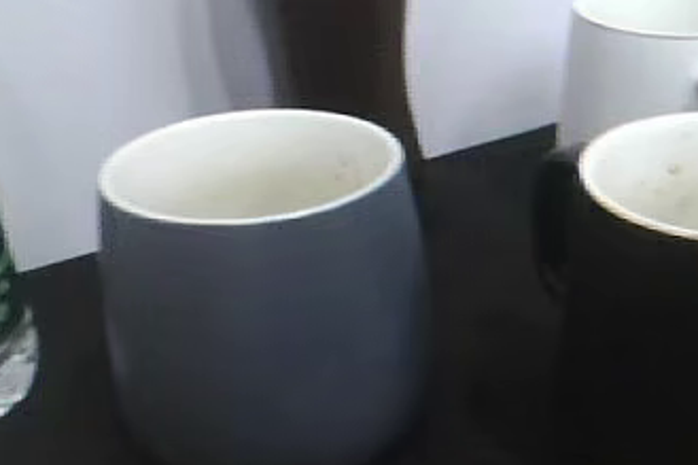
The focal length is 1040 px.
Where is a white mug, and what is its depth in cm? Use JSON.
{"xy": [662, 45], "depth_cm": 36.4}
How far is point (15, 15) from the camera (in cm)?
35.7
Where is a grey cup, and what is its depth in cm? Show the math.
Position in the image: (262, 255)
Opposite edges: (107, 317), (426, 284)
Span in the image = sqrt((426 - 107)^2 + (317 - 284)^2) = 321 px
Actual span: about 8.1 cm
Depth = focal length * actual span / span in the image = 1040 * 8.1 / 321 = 26.2 cm
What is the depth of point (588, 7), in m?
0.414
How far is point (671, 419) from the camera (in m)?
0.246
